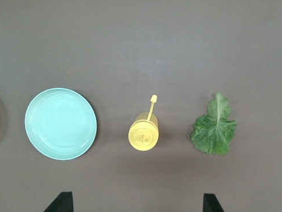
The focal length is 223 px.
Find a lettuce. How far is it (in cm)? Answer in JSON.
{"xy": [214, 130], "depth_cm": 59.7}
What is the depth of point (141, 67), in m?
0.597
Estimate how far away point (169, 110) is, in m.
0.612
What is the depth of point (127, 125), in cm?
62.0
